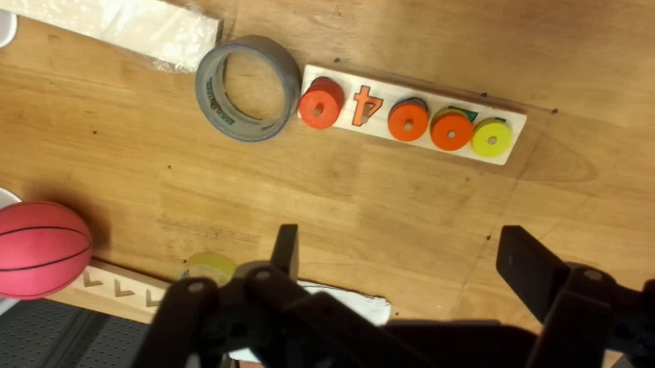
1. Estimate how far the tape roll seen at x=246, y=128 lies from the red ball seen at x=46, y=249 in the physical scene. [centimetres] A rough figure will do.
The distance is about 26 cm.
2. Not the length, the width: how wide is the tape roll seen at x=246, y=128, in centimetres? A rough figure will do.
Somewhere near 9 cm.
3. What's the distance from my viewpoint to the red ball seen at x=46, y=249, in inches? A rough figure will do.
I'd say 16 in.
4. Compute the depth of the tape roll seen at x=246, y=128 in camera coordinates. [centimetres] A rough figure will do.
Around 37 cm.
